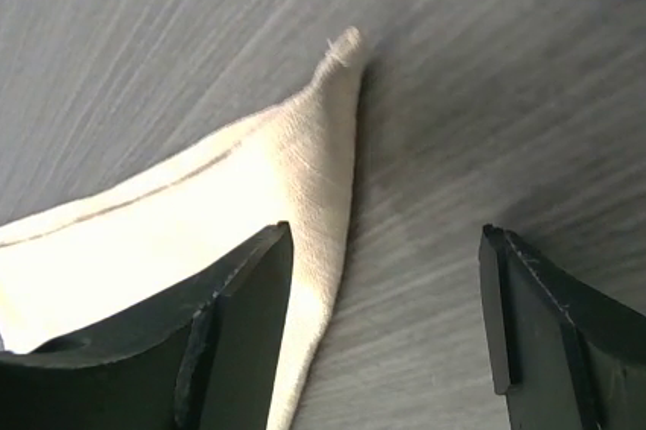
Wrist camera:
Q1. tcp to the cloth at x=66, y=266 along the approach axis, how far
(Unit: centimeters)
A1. 9.7 centimeters

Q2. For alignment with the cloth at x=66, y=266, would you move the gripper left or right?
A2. Left

